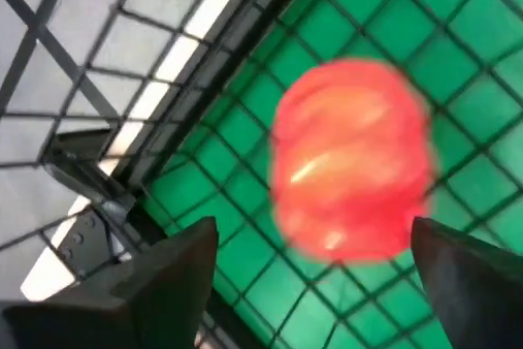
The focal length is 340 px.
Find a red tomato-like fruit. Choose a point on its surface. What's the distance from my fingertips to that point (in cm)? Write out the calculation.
Where the fingertips would meet: at (316, 231), depth ≈ 11.0 cm
Red tomato-like fruit: at (353, 160), depth ≈ 12.4 cm
Ahead = object depth - fingertip depth = 12.4 - 11.0 = 1.4 cm
Right of the fingertips ≈ 1.5 cm
Down from the fingertips ≈ -2.4 cm
Total distance = √(ahead² + right² + down²) = √(1.4² + 1.5² + (-2.4)²) = 3.2 cm
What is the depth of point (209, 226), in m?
0.10
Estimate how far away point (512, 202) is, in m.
0.17
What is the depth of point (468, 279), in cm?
7.8
